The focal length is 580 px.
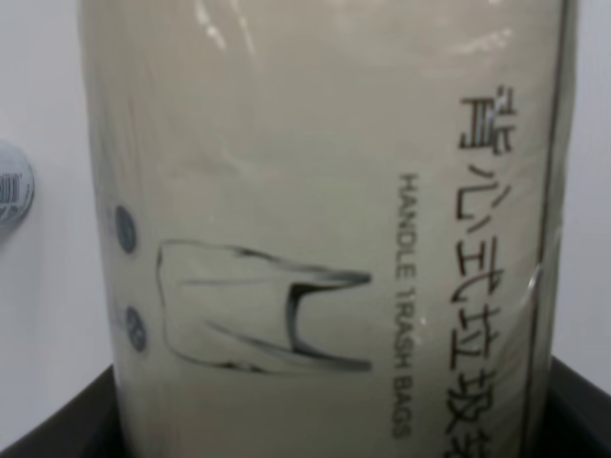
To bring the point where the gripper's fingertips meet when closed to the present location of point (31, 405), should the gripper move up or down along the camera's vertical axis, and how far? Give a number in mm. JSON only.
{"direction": "down", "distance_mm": 69}

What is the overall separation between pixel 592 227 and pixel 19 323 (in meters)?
0.29

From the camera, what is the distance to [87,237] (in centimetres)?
30.6

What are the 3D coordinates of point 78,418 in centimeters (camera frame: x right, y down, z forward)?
(-2.9, 2.4, 7.4)

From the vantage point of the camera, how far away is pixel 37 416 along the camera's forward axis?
324mm

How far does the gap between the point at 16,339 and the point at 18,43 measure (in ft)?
0.52

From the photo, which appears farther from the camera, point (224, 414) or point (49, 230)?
point (49, 230)

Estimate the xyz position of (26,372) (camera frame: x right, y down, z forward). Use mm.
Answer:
(-155, 78, 323)

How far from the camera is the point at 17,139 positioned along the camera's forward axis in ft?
1.01

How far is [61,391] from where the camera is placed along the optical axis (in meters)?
0.32

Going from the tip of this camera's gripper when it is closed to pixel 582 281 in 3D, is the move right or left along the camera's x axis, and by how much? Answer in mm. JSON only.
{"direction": "right", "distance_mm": 118}

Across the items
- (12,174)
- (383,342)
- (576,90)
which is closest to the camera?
(383,342)

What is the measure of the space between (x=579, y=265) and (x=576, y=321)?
25 millimetres

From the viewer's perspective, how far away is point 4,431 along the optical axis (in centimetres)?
32.9

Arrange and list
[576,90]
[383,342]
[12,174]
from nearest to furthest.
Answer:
1. [383,342]
2. [576,90]
3. [12,174]

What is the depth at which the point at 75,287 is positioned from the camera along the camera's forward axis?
12.24 inches

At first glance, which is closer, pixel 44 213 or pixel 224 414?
pixel 224 414

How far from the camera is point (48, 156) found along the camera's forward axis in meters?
0.31

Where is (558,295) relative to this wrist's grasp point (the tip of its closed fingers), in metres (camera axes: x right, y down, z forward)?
(0.109, 0.002, 0.145)

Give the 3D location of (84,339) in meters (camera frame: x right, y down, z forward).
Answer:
(-0.119, 0.058, 0.313)

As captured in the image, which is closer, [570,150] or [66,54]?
[570,150]

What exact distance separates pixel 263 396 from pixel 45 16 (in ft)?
0.98

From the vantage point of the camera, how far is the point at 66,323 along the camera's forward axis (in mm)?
314

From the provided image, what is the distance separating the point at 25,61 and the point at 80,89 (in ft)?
0.12

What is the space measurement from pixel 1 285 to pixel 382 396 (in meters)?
0.31

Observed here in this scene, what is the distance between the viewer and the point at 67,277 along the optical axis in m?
0.31

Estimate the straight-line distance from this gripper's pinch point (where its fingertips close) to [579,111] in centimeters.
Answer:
19.4
